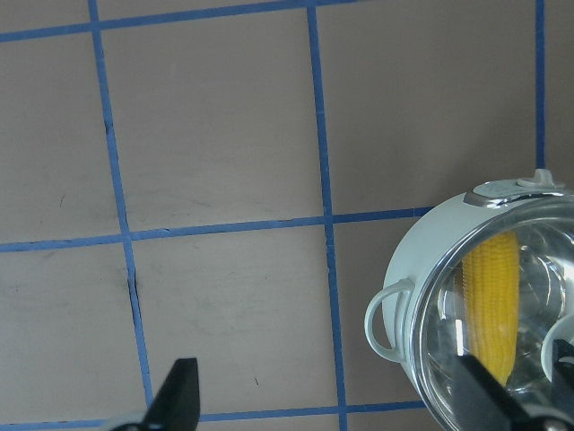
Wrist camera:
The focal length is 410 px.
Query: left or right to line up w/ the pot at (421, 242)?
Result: right
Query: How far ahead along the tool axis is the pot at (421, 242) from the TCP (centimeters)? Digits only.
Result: 23.7
